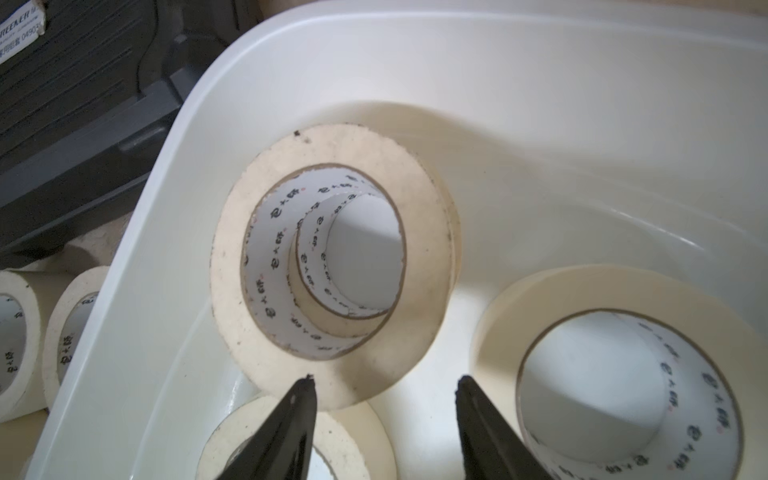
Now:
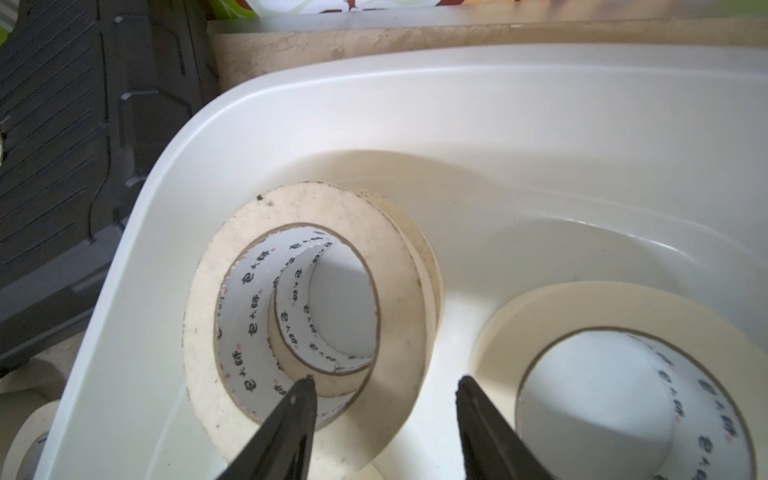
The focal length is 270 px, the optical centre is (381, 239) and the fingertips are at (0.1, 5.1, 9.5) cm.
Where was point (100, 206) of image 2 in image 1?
[148, 62]
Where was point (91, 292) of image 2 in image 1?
[139, 153]
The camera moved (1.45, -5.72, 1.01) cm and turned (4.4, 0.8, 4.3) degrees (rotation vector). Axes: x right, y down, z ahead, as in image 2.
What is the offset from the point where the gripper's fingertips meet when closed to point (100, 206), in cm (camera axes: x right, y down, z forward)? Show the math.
In image 1: (148, 62)
Lens distortion: small, but non-square pixels can throw off triangulation
Depth by eye ≈ 15.5 cm
Right of the camera ≈ -16.3 cm
Down from the camera ≈ -1.8 cm
Offset = (right, down, depth) − fingertips = (-16.3, -1.8, 15.5) − (0.1, 5.1, 9.5) = (-16.4, -6.9, 6.0) cm
Between the fingers? no
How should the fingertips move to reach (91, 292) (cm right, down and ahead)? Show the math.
In image 1: (139, 153)
Lens distortion: small, but non-square pixels can throw off triangulation
Depth by eye ≈ 17.1 cm
Right of the camera ≈ -18.5 cm
Down from the camera ≈ 3.1 cm
Offset = (right, down, depth) − fingertips = (-18.5, 3.1, 17.1) − (0.1, 5.1, 9.5) = (-18.6, -2.0, 7.6) cm
Between the fingers? no
